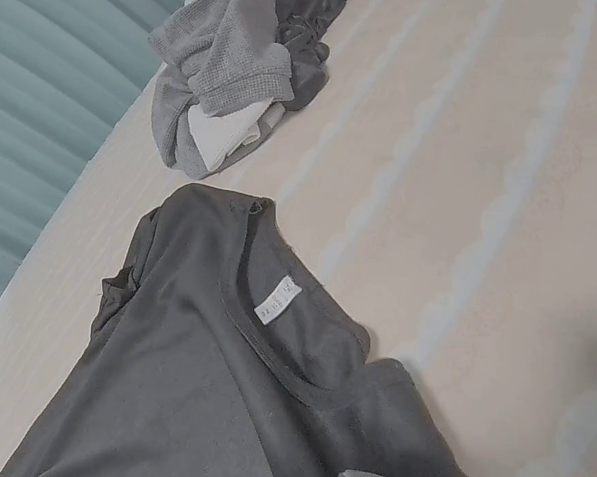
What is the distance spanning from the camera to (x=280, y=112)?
1.148 feet

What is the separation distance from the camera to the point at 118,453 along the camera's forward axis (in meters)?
0.20

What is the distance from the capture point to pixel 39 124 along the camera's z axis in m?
1.19

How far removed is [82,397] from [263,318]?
0.21 m

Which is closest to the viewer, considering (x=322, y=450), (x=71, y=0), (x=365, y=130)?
(x=322, y=450)

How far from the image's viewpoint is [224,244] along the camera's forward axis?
0.28m

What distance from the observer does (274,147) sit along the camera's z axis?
1.098ft

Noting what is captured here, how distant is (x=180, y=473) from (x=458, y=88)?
0.30 metres

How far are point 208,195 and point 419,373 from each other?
0.24m

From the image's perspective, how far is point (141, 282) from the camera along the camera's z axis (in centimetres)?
32.0

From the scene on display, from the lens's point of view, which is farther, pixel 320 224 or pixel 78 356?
pixel 78 356

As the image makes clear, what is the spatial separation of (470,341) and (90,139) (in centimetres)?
158.2

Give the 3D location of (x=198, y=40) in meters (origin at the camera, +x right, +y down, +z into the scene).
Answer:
(-0.088, -0.209, 0.342)

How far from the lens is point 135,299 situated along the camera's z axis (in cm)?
29.9

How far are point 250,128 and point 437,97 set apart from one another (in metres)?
0.17

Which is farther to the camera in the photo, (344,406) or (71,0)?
(71,0)

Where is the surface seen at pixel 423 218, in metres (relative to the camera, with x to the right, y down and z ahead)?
(0.069, -0.012, 0.203)

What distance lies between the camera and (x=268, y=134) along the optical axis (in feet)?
1.17

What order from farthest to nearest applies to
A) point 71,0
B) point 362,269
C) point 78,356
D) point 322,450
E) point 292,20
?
point 71,0, point 292,20, point 78,356, point 362,269, point 322,450

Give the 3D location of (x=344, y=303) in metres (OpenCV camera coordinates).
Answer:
(0.026, 0.035, 0.198)

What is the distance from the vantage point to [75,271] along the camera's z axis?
51.6cm

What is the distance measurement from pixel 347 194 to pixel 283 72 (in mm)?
150

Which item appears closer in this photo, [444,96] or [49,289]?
[444,96]
